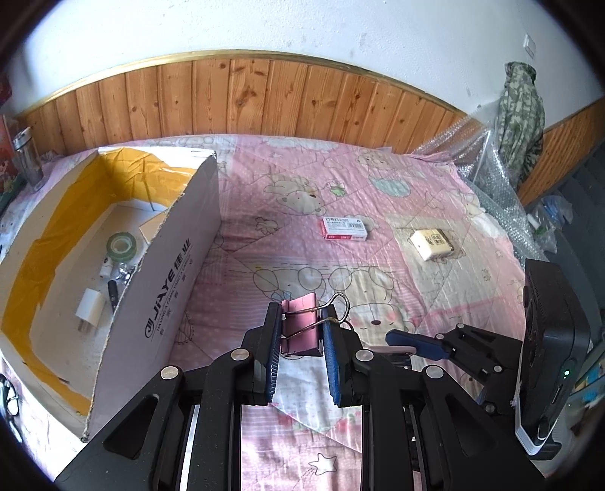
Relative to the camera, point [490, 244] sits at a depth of 44.6 cm.
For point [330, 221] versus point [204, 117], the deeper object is point [204, 117].
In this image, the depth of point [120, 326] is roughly 11.3 cm.
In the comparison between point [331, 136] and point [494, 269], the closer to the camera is point [494, 269].
